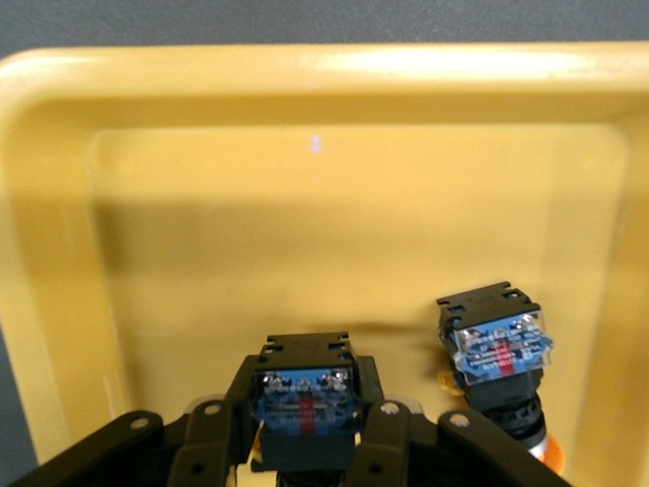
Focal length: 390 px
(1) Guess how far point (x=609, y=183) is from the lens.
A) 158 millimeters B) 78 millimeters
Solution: A)
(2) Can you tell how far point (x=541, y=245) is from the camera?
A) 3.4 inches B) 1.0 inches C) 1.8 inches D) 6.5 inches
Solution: D)
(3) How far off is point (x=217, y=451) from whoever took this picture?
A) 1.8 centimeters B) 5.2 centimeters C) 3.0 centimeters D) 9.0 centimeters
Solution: D)
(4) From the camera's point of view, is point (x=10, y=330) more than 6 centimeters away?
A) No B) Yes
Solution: B)
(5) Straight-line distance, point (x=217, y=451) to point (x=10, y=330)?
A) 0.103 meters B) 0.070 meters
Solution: A)
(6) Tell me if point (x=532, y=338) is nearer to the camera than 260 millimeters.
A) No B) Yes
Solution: B)
